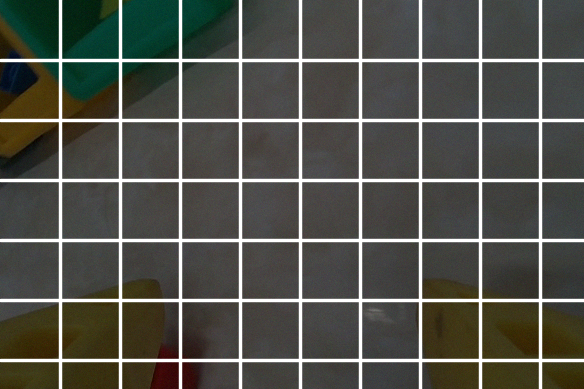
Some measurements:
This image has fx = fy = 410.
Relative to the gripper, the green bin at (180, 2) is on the left.
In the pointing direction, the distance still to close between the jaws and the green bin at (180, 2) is one hundred thirty-one millimetres.
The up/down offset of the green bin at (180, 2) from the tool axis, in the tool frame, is fifty millimetres up.
